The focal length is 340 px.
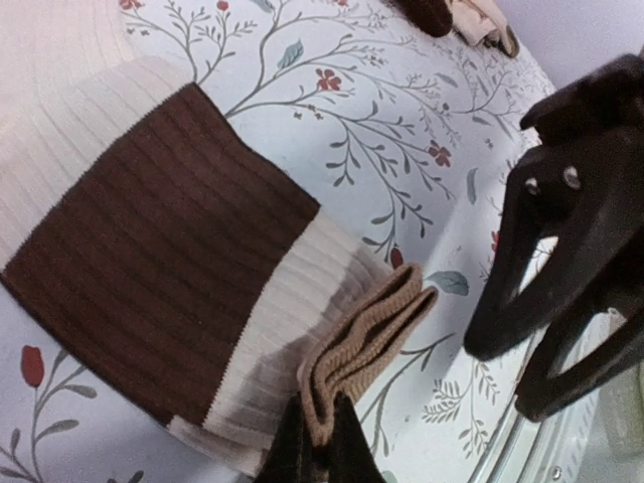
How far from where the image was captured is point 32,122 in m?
0.08

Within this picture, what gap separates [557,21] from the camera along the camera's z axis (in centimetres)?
41.0

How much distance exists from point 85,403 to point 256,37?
0.16 m

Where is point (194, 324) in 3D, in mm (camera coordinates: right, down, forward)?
(-33, 23, 85)

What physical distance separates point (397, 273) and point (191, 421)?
78 mm

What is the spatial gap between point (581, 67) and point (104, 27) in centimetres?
67.4

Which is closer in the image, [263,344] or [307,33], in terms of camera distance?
[263,344]

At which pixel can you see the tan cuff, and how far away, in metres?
[367, 343], 0.099 metres

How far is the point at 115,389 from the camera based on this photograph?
0.07m

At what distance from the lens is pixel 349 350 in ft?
0.30

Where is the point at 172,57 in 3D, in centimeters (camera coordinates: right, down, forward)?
(-5.8, -7.1, 11.6)

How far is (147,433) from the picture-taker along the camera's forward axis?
0.07 meters

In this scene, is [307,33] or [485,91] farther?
[485,91]

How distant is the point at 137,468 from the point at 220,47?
0.514 feet

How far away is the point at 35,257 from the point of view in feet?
0.23

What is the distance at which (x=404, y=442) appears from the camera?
0.11 metres

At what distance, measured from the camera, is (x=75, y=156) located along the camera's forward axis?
0.08 meters

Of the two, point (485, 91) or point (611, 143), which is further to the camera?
point (485, 91)
